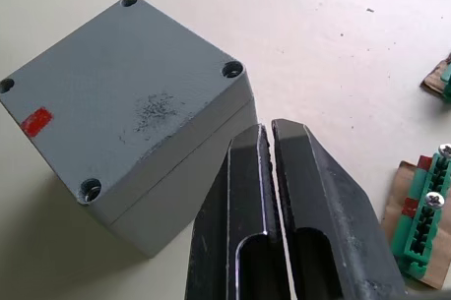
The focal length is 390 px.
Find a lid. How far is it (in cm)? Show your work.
Pixel: (125, 92)
Edge pixels: (46, 160), (191, 32)
Apparent size = √((191 - 46)² + (160 - 32)²) = 193 px
Physical size ≈ 6.8 cm
Depth = focal length × physical size / apparent size = 390 × 6.8 / 193 = 13.7 cm
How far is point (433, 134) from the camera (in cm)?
17.2
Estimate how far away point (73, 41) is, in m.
0.153
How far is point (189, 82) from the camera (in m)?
0.134
